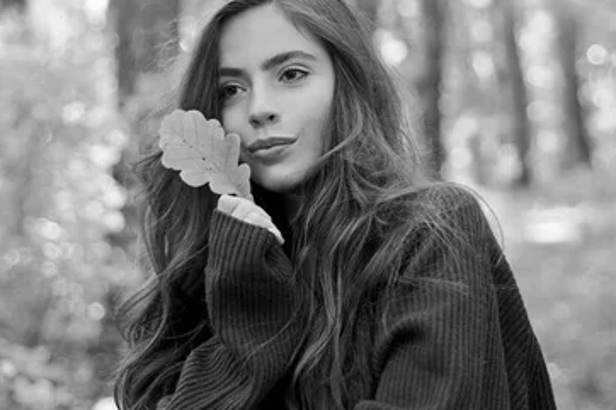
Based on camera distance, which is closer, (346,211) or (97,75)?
(346,211)

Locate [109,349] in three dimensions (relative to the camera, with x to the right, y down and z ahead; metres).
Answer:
(-1.36, 0.99, 7.83)

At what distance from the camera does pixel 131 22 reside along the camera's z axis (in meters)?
8.13

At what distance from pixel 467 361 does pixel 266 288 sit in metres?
0.51

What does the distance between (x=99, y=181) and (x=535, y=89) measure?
4127cm

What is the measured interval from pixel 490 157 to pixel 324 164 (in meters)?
40.5

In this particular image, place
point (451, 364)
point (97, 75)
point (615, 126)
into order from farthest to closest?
point (615, 126) > point (97, 75) > point (451, 364)

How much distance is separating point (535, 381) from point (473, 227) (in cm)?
42

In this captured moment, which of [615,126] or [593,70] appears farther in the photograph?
[615,126]

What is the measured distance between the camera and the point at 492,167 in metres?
42.6

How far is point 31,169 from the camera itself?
7.71m

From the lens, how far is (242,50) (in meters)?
2.87

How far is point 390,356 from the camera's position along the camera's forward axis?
2468 millimetres

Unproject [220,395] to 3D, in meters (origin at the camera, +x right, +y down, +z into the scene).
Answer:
(-0.19, 0.42, 2.52)

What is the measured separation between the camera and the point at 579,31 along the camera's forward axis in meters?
32.0

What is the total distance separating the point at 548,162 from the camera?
159ft

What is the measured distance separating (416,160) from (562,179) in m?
23.9

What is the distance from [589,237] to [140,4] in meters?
11.5

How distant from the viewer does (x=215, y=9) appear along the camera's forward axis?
2891 millimetres

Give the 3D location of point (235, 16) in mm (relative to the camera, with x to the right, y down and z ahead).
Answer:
(-184, -482, 2908)

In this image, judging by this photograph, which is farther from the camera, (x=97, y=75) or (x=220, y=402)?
(x=97, y=75)

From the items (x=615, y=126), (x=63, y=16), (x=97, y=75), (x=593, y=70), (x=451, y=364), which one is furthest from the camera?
(x=615, y=126)

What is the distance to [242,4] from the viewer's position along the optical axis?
2.89m
